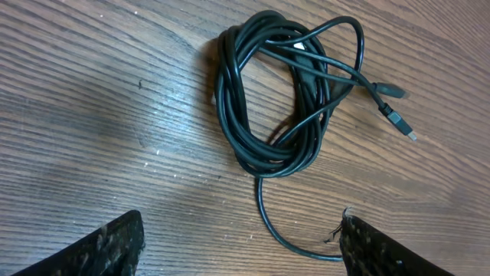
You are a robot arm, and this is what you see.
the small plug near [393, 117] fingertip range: 177mm.
